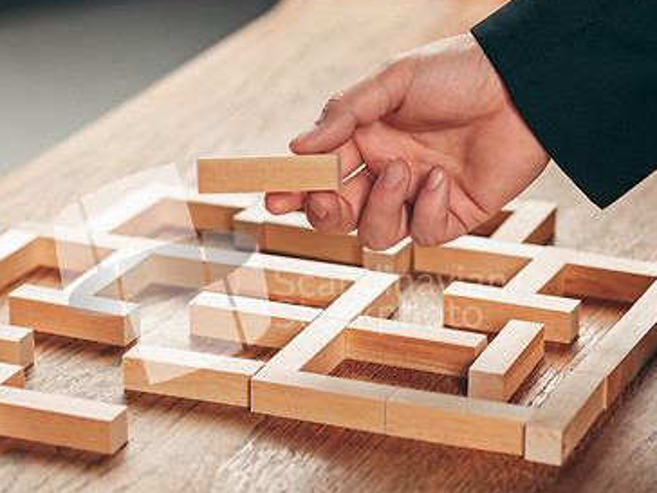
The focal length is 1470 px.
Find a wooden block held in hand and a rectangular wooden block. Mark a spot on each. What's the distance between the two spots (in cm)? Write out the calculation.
Wooden block held in hand: at (269, 174), depth ≈ 75.1 cm
Rectangular wooden block: at (457, 421), depth ≈ 68.4 cm
Gap in the image plane ≈ 14.9 cm
Depth gap = 75.1 - 68.4 = 6.7 cm
Straight-line distance = √(gap in the image plane² + depth gap²) = √(14.9² + 6.7²) = 16.3 cm
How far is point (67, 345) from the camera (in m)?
0.784
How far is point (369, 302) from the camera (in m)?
0.793
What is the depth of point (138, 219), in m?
0.918
